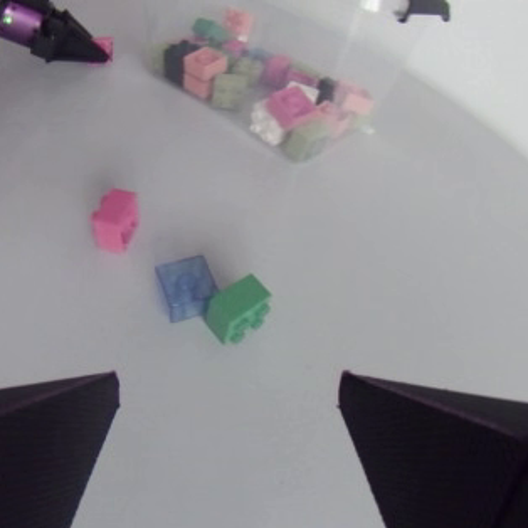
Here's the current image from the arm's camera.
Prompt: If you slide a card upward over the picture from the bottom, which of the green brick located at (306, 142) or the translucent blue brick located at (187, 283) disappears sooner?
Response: the translucent blue brick

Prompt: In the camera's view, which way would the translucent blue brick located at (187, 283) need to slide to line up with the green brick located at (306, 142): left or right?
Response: right

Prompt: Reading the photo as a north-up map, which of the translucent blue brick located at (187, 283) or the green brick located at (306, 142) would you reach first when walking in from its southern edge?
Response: the translucent blue brick

